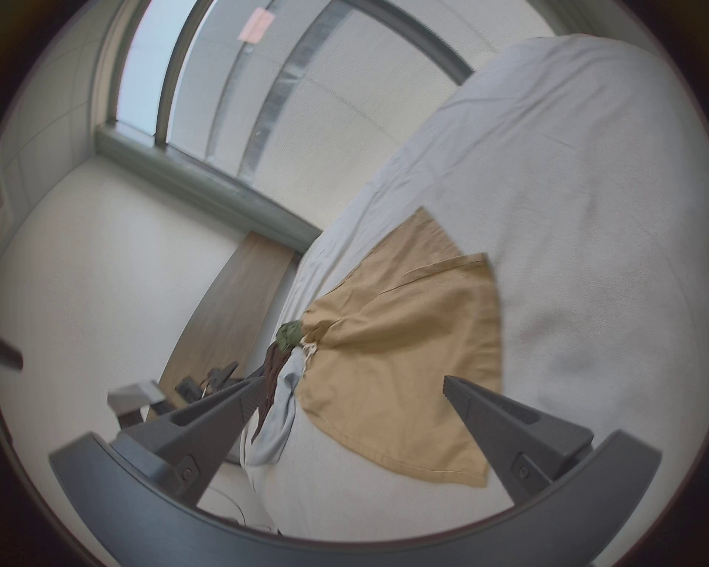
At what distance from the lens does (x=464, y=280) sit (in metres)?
0.201

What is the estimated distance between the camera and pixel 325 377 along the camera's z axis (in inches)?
14.65

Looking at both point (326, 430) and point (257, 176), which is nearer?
point (326, 430)

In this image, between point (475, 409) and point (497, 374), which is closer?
point (475, 409)

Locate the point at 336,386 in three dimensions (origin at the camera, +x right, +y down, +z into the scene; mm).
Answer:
(-34, 194, 338)

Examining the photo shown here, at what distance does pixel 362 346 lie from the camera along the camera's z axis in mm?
325

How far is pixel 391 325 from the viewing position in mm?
262

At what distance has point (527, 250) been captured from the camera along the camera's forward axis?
0.162 metres

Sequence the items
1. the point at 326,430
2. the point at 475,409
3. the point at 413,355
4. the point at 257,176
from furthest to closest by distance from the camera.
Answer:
the point at 257,176, the point at 326,430, the point at 413,355, the point at 475,409

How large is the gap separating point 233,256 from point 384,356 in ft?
4.309

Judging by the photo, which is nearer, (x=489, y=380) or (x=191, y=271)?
(x=489, y=380)

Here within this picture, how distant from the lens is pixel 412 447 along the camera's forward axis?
0.555ft

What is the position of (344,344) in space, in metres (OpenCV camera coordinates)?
(-0.019, 0.114, 0.359)

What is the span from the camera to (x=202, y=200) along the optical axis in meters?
1.130

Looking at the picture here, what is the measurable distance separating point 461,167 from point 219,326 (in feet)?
4.124

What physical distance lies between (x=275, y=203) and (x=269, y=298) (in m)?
0.702

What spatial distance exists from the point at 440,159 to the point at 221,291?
1.272 m

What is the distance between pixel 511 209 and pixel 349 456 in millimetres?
419

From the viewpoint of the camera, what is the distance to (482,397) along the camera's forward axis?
2.36 inches

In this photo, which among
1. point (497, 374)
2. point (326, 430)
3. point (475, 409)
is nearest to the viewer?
point (475, 409)

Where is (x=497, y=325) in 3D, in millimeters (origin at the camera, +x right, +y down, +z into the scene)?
(144, 41, 163)

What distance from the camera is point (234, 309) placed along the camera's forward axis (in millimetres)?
1032

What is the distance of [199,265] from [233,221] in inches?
17.07
